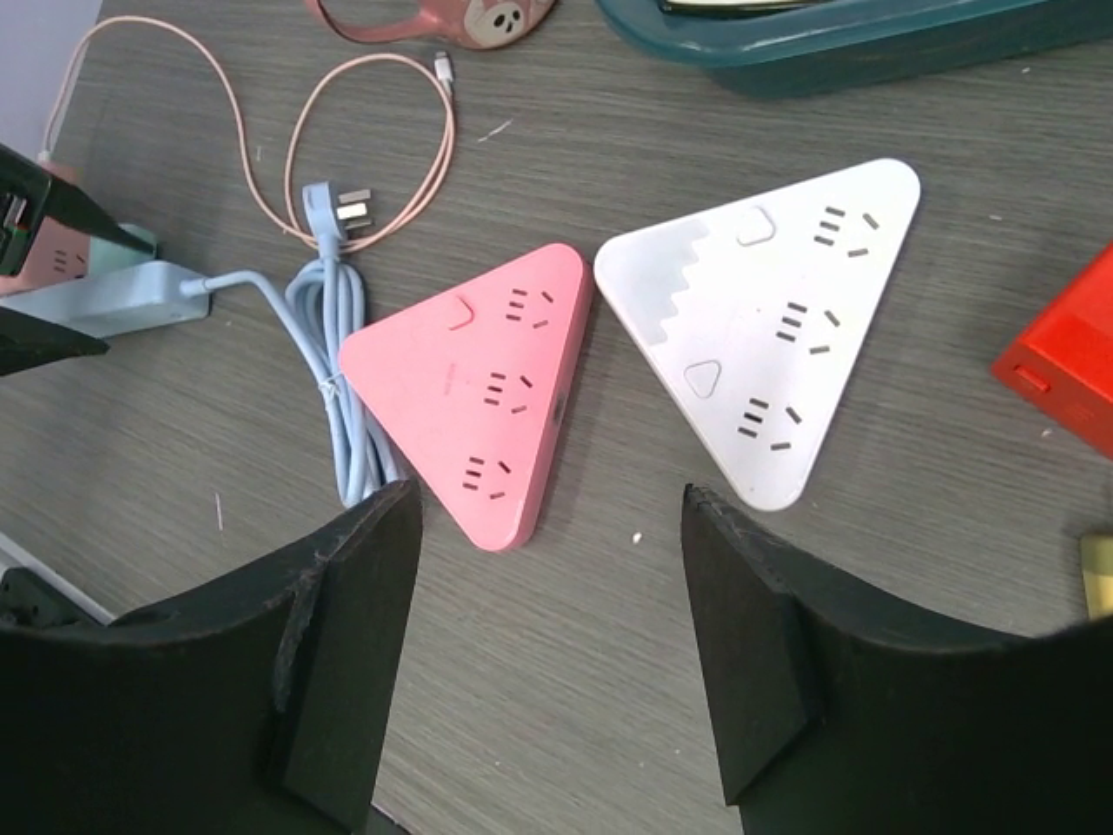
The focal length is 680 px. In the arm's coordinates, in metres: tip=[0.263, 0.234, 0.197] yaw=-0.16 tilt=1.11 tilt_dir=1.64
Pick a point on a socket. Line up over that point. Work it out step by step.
Socket: pixel (748, 300)
Going straight down, the gripper lands at: (717, 522)
Gap right in the image ≈ 0.025 m
Gap up in the image ≈ 0.088 m
Image right, in the arm's axes = (cos(yaw), sin(yaw)) = (cos(-0.16), sin(-0.16)) = (0.987, -0.159)
Image up, in the arm's axes = (-sin(yaw), cos(yaw)) = (0.159, 0.987)
Move = gap right × image right + gap up × image up = 0.025 × (0.987, -0.159) + 0.088 × (0.159, 0.987) = (0.039, 0.083) m
New position = tip + move = (0.263, 0.234) + (0.039, 0.083) = (0.302, 0.317) m
Length of the move = √(0.039² + 0.083²) = 0.092 m
Lined up already (within 0.02 m)? 0.092 ≥ 0.02, so no
